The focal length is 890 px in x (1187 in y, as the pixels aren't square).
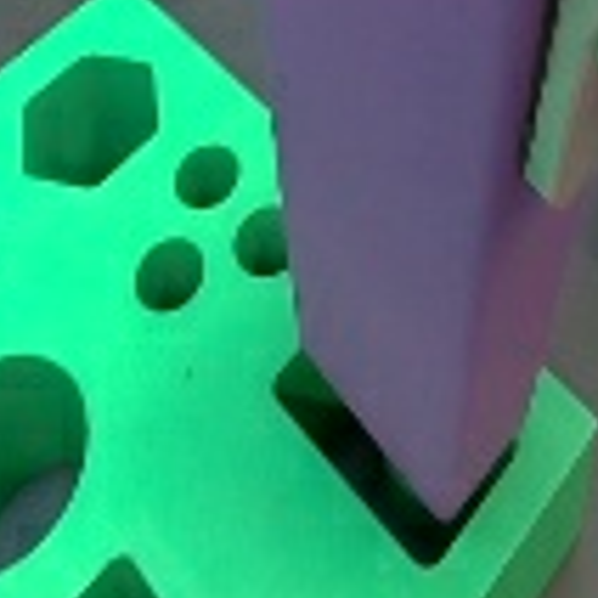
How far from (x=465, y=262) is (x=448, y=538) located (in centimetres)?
14.6

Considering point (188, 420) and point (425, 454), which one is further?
point (188, 420)

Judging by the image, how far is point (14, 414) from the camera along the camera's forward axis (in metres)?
0.29

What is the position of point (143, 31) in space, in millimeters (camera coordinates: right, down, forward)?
(-59, -77, 336)

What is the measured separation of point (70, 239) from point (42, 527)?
7.1 centimetres

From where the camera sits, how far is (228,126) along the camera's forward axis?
306 mm

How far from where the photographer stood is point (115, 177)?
0.30 meters

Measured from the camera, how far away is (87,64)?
335mm

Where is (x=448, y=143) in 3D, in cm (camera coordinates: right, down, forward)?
(2.3, -1.8, 13.2)

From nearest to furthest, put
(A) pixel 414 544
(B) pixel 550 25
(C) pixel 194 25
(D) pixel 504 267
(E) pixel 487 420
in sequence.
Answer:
(B) pixel 550 25, (D) pixel 504 267, (E) pixel 487 420, (A) pixel 414 544, (C) pixel 194 25

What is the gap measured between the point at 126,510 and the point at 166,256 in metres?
0.07

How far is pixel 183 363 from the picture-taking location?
264 mm

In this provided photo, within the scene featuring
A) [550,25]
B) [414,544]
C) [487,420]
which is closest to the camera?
[550,25]

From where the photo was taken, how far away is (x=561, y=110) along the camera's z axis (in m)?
0.12

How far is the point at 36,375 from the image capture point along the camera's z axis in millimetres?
280

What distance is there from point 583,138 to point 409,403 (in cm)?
8.4

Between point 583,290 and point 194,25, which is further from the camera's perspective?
point 194,25

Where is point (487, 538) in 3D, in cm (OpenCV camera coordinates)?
(4.8, 4.5, 22.7)

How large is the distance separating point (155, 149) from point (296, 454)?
104mm

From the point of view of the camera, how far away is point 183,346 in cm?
26.7

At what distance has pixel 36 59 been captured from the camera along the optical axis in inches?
13.25

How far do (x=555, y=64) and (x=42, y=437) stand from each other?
226mm

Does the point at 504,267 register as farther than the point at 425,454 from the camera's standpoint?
No
